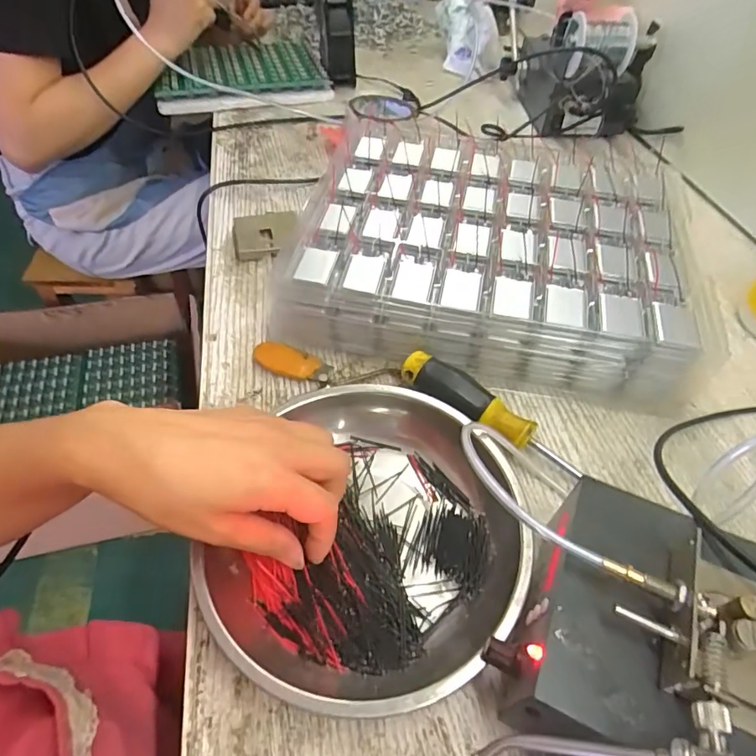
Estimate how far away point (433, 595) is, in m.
0.27
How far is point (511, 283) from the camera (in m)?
0.40
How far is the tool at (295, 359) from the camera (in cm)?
38.5
